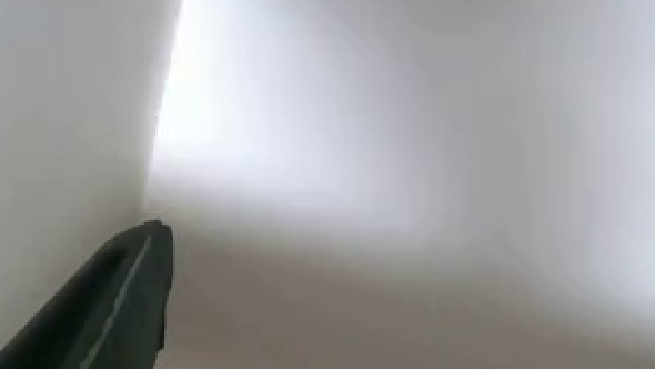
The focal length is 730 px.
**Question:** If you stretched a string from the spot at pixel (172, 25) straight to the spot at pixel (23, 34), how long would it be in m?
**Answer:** 0.103 m

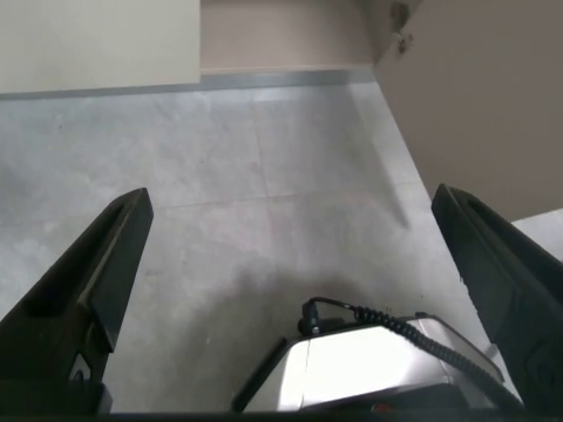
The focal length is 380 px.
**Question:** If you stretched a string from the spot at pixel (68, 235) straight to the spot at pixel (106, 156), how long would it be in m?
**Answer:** 0.189 m

